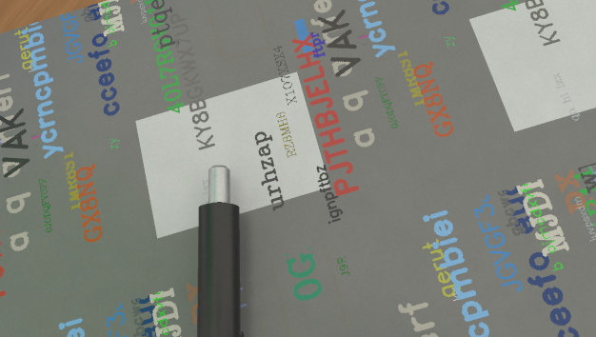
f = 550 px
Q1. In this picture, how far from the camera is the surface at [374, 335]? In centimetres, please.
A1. 13.2 centimeters

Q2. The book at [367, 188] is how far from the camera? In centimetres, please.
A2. 14.4 centimeters

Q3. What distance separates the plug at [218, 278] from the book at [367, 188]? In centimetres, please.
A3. 4.4 centimeters

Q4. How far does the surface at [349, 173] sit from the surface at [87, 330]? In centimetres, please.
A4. 7.9 centimeters

